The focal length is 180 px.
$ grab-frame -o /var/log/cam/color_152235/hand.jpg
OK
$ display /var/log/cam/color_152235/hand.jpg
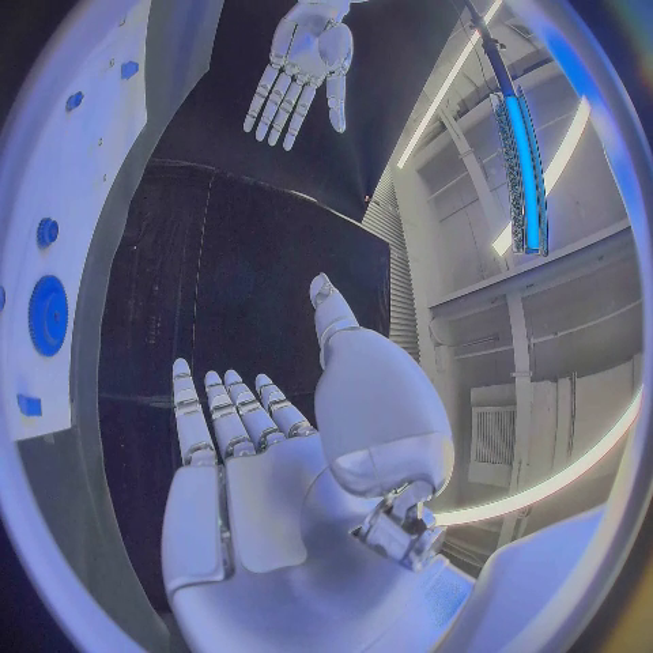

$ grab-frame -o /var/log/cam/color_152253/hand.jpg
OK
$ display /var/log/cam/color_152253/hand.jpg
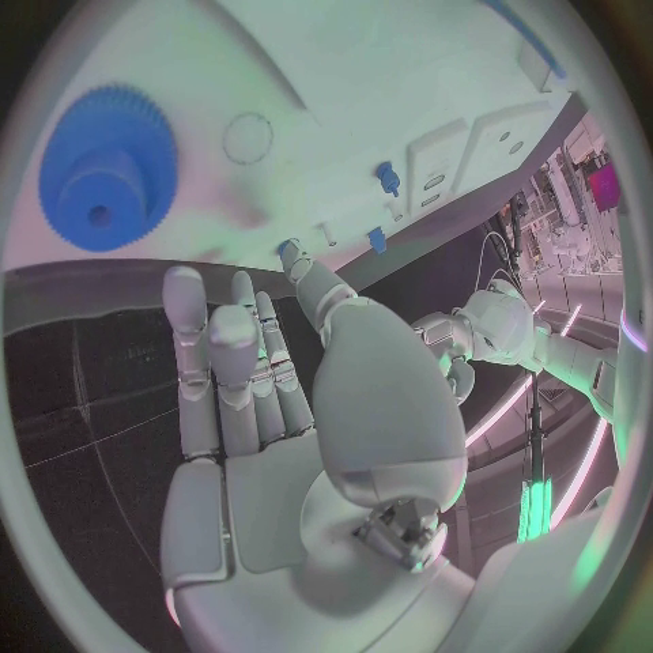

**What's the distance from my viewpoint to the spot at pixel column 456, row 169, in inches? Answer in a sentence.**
The camera sees the spot at pixel column 456, row 169 at a depth of 5.1 inches.

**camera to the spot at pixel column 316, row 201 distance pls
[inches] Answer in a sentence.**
From where the picture was taken, the spot at pixel column 316, row 201 is about 5.1 inches away.

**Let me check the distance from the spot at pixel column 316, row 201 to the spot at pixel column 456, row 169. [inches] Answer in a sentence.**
The segment joining the spot at pixel column 316, row 201 and the spot at pixel column 456, row 169 has a length of 5.9 inches.

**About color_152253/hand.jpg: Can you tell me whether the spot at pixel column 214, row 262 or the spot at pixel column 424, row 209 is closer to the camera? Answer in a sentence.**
Checking the spot at pixel column 214, row 262 against the spot at pixel column 424, row 209, the one with less depth is the spot at pixel column 214, row 262.

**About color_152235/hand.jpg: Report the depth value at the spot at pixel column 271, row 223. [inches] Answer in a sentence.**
Seen from the camera, the spot at pixel column 271, row 223 lies at a depth of 31.0 inches.

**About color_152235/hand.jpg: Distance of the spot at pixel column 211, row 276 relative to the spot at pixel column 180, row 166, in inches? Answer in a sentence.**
The Euclidean distance from the spot at pixel column 180, row 166 to the spot at pixel column 211, row 276 measures 18.2 inches.

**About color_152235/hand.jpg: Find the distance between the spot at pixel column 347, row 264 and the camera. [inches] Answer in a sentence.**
The camera sees the spot at pixel column 347, row 264 at a depth of 38.7 inches.

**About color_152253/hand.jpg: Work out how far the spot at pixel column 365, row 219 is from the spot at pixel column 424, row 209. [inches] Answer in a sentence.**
The segment joining the spot at pixel column 365, row 219 and the spot at pixel column 424, row 209 has a length of 3.6 inches.

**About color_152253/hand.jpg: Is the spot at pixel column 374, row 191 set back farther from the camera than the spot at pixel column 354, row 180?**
yes

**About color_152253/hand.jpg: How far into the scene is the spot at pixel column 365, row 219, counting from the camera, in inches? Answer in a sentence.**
The spot at pixel column 365, row 219 appears at a camera distance of 7.4 inches.

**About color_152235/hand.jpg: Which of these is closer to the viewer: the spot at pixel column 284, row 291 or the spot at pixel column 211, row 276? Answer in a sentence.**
Of the spot at pixel column 284, row 291 and the spot at pixel column 211, row 276, the shallower in depth is the spot at pixel column 211, row 276.

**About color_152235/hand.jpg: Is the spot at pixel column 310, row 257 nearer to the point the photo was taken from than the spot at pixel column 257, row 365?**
no

